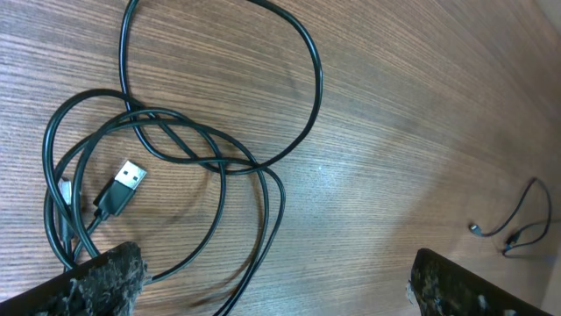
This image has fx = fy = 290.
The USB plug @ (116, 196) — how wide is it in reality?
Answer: 1.4cm
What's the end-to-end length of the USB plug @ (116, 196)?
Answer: 3.3cm
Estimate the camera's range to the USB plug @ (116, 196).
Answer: 15.6cm
